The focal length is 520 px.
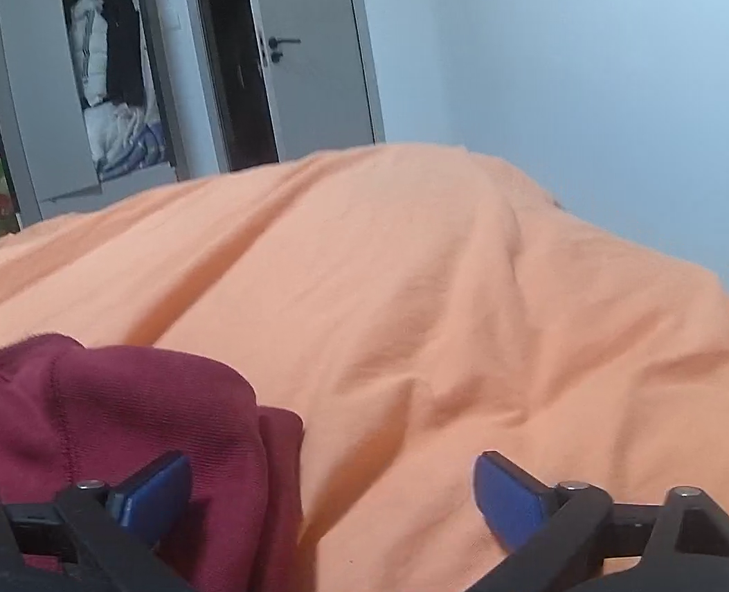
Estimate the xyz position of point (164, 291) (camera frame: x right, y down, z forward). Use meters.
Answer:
(-0.145, -0.005, 0.360)

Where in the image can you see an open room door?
(300,17)

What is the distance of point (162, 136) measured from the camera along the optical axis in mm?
2574

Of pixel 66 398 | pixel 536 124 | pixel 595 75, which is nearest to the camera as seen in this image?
pixel 66 398

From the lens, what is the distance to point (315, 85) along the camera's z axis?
7.818ft

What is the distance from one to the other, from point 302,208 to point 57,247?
0.296 metres

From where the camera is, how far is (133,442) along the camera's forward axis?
14.3cm

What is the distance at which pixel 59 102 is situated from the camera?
7.611ft

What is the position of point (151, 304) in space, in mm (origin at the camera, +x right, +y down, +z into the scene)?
(-147, 4, 343)

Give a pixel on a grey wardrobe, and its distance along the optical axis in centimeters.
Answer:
(50, 86), 227.2 centimeters

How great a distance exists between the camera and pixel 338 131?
2607mm

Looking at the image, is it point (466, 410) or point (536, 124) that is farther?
point (536, 124)

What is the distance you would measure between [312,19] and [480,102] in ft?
2.990

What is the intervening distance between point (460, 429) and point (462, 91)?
2.669 metres

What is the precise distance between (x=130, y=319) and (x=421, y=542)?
0.250 metres

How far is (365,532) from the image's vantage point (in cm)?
16.5

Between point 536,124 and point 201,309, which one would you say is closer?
point 201,309

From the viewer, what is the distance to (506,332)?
25.6cm

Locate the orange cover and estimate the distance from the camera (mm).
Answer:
(466, 308), 277 mm

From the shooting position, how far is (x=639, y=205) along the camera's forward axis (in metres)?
1.549
